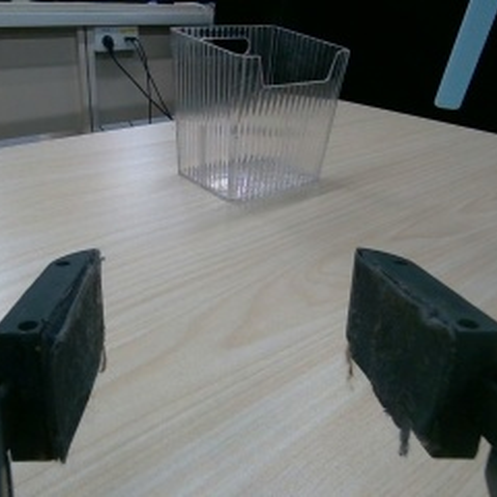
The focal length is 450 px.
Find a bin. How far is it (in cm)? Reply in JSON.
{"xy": [255, 102], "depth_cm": 30.3}
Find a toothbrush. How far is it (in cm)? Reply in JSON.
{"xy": [469, 48], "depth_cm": 21.6}
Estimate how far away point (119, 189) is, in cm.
35.5
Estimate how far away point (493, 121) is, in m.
0.805
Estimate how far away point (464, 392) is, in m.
0.070
